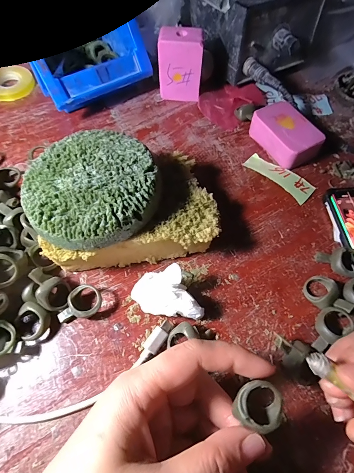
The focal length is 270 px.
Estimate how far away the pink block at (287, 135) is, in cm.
29.2
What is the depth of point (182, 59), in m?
0.303
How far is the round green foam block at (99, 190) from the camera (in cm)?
20.7
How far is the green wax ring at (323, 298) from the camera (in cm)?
21.8
